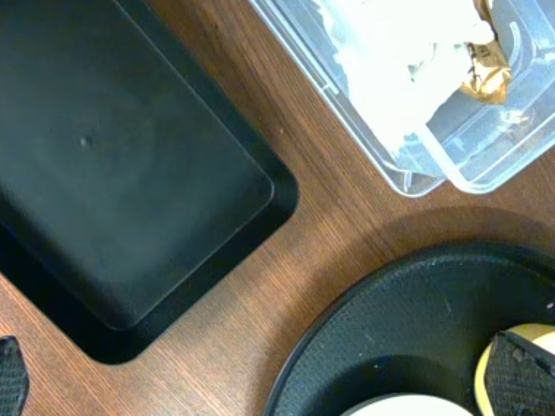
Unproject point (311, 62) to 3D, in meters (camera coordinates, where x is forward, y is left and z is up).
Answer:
(0.365, -0.026, 0.112)

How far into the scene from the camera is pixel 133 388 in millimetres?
367

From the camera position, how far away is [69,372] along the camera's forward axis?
1.168 feet

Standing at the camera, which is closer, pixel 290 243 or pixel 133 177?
pixel 133 177

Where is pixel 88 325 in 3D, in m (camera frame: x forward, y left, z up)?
(0.344, 0.138, -0.086)

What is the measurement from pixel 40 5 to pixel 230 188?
0.615 feet

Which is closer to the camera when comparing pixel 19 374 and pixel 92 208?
pixel 19 374

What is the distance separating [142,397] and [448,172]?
11.03 inches

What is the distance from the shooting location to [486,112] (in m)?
0.399

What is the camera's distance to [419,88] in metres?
0.360

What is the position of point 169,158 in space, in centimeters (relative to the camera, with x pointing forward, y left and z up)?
(35.3, 8.1, 3.7)

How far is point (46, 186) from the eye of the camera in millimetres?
337

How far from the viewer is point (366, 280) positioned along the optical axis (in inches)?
15.17

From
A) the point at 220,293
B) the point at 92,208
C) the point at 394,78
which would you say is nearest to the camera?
the point at 394,78

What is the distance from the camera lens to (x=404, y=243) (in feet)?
1.317

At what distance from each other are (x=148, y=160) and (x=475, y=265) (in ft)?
0.931

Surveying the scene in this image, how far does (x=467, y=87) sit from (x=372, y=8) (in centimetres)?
10.0

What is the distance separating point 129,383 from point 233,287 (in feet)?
0.355

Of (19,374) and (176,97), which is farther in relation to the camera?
(176,97)

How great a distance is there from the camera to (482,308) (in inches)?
16.47

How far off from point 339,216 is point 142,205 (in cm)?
15.4

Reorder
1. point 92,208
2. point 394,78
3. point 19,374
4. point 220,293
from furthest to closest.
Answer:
point 220,293
point 92,208
point 394,78
point 19,374

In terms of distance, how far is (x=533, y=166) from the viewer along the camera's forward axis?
1.374ft
